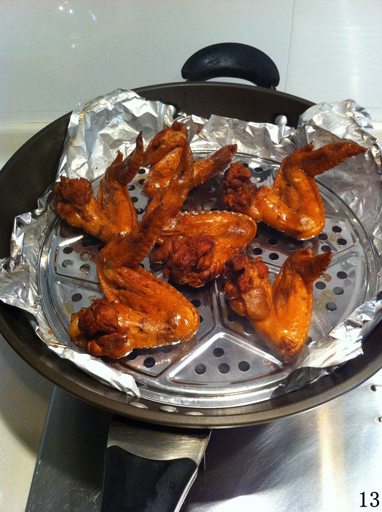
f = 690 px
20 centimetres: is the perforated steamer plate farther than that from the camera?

Yes

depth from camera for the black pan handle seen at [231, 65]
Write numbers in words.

Sixty-six centimetres

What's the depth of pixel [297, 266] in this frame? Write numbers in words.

Fifty-three centimetres

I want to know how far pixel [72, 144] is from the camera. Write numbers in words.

Sixty-five centimetres

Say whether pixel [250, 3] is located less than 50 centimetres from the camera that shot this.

No

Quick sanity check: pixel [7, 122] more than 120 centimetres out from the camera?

No

